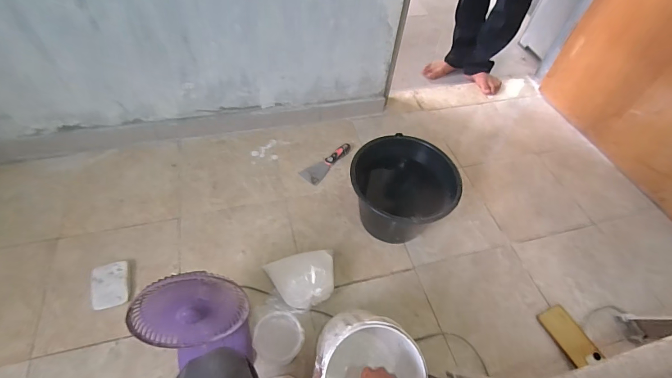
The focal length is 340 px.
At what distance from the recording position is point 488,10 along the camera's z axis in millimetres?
1362

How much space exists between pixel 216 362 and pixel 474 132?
1086 mm

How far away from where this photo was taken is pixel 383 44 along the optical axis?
1042mm

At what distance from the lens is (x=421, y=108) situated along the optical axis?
1284mm

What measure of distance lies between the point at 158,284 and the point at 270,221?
0.410 metres

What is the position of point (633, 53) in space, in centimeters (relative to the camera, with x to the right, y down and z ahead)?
(91.2, -41.4, 104.3)

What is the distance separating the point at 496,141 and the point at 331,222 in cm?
71.0

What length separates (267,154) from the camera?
1.086 metres

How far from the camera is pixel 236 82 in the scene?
1.008 meters

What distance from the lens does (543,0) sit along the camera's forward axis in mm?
1560

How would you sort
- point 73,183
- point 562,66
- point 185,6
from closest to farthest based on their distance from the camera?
point 185,6 < point 73,183 < point 562,66

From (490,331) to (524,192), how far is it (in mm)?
475

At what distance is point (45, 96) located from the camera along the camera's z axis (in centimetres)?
87.1

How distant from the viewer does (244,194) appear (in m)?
0.992

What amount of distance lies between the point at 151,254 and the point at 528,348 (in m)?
0.942

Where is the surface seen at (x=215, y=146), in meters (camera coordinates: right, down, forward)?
(-0.380, -0.133, 1.075)

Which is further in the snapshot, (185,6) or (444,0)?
(444,0)

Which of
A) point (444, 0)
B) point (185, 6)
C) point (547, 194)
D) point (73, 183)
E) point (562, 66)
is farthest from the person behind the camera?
point (444, 0)

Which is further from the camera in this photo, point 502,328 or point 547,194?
point 547,194

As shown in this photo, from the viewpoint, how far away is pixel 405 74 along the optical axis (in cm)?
152.4

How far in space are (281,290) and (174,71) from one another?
0.653m

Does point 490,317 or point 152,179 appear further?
point 152,179

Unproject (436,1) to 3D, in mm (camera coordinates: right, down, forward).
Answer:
(561, -1053, 1909)
